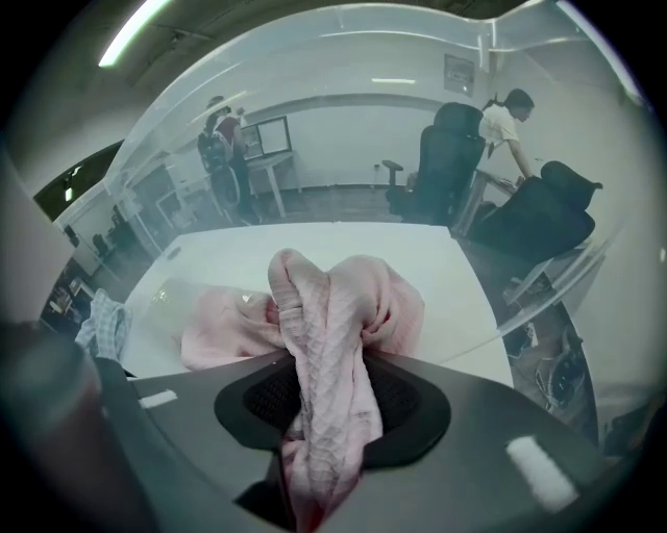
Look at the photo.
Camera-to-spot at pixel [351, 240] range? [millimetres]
308 millimeters.

